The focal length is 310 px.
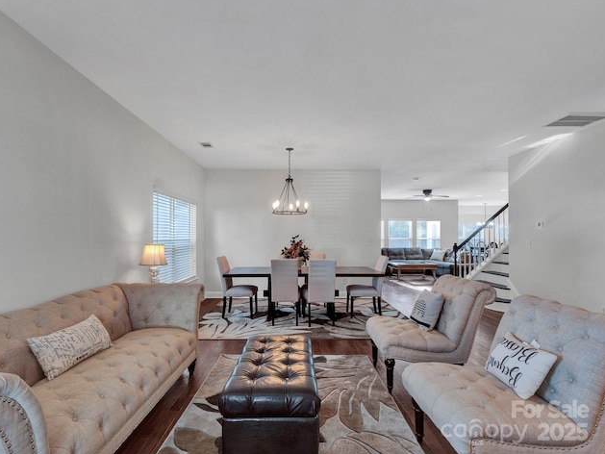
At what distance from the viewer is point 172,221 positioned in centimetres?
512

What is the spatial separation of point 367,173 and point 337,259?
6.42 ft

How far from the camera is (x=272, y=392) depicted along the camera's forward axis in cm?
184

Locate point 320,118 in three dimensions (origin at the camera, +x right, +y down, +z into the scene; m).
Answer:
(0.22, -1.31, 3.80)

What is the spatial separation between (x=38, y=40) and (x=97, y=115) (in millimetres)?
789

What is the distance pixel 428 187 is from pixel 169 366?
828 centimetres

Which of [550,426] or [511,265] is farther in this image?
[511,265]

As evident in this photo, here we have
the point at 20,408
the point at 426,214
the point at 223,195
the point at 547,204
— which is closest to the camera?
the point at 20,408

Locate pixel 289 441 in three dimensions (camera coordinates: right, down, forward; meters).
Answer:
(-0.07, 1.26, 1.85)

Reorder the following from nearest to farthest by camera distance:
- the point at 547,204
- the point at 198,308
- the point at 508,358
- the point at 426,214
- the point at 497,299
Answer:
the point at 508,358 → the point at 198,308 → the point at 547,204 → the point at 497,299 → the point at 426,214

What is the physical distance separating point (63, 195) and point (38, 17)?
1259 mm

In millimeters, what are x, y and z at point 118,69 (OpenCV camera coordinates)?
(-1576, -1349, 2697)

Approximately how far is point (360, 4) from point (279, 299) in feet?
12.2

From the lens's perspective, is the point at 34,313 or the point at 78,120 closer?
the point at 34,313

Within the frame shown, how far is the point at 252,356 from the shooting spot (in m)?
2.35

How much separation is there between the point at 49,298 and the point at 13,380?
1.49 metres

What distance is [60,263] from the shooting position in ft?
8.37

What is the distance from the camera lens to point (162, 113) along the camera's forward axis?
12.1ft

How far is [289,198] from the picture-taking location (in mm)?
6752

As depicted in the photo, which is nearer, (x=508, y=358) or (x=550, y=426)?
(x=550, y=426)

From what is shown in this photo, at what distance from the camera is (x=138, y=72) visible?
2742mm

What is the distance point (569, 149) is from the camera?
444cm

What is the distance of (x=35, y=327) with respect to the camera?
2.01 m
